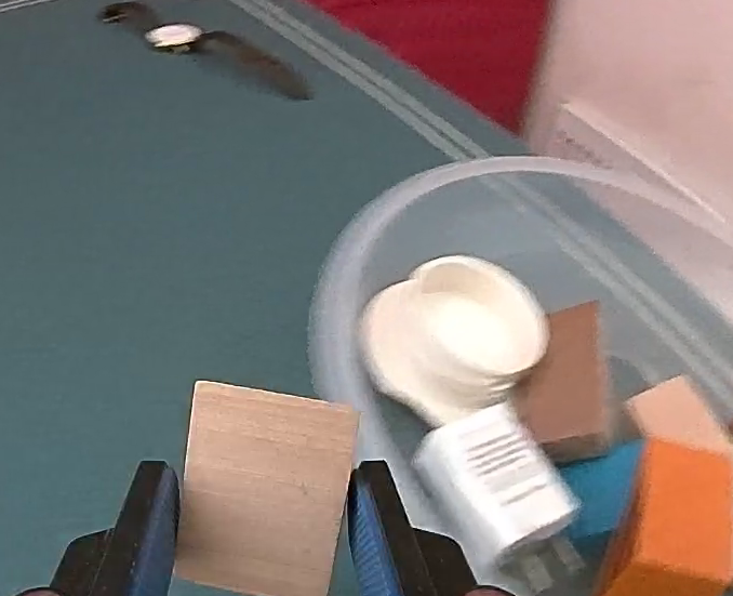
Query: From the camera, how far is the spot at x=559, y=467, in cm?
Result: 20.7 cm
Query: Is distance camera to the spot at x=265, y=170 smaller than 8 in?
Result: no
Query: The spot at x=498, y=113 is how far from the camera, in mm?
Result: 943 mm
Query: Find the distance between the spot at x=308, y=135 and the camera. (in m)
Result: 0.338 m
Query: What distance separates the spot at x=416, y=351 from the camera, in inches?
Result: 8.4 in
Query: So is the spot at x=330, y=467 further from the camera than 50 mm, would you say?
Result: yes
